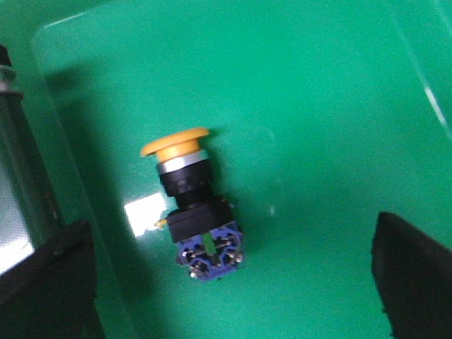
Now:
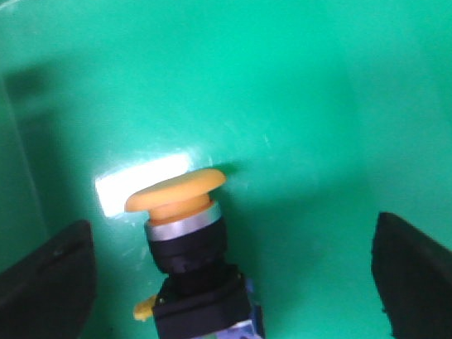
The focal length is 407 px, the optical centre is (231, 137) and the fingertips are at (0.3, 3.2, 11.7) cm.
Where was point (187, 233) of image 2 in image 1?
[185, 166]
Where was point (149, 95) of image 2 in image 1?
[152, 87]
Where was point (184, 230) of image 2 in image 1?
[182, 164]
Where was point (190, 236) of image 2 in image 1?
[187, 168]
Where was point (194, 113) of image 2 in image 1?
[186, 97]
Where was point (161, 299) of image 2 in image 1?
[171, 214]
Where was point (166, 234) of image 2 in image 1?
[171, 167]
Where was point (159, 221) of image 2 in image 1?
[165, 160]
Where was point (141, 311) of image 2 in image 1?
[159, 222]
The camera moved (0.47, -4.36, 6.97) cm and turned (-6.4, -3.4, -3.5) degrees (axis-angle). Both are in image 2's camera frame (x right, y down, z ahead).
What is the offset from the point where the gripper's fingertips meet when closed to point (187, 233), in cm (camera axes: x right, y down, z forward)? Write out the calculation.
In image 1: (185, 166)
Lens distortion: small
With the camera's turn undone = (185, 166) rotated by (6.4, 3.4, 3.5) degrees = (209, 118)
Shift in y = 118 − 233 = -115 px
Pixels from centre = 118 − 137 = -19 px
Depth = (focal length × move down − pixels from centre × move ahead) / shift = (407 × (-4.36) − (-19) × 6.97) / (-115) = (-1774.52 − (-132.43)) / (-115) = -1642.09 / (-115) = 14.3 cm
Right of the camera = (x − centre x) × depth / focal length = (187 − 231) × 14.3 / 407 = -1.5 cm
Down from the camera = (y − centre y) × depth / focal length = (233 − 137) × 14.3 / 407 = 3.4 cm
Offset = (right, down, depth) − fingertips = (-1.5, 3.4, 14.3) − (0.3, 3.2, 11.7) = (-1.8, 0.2, 2.6) cm
Between the fingers? no
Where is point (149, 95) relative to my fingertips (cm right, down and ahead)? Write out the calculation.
In image 1: (152, 87)
Lens distortion: small
With the camera's turn undone = (152, 87) rotated by (6.4, 3.4, 3.5) degrees = (180, 37)
Shift in y = 37 − 95 = -58 px
Pixels from centre = 37 − 137 = -100 px
Depth = (focal length × move down − pixels from centre × move ahead) / shift = (407 × (-4.36) − (-100) × 6.97) / (-58) = (-1774.52 − (-697)) / (-58) = -1077.52 / (-58) = 18.6 cm
Right of the camera = (x − centre x) × depth / focal length = (149 − 231) × 18.6 / 407 = -3.7 cm
Down from the camera = (y − centre y) × depth / focal length = (95 − 137) × 18.6 / 407 = -1.9 cm
Offset = (right, down, depth) − fingertips = (-3.7, -1.9, 18.6) − (0.3, 3.2, 11.7) = (-4.0, -5.1, 6.9) cm
Between the fingers? no
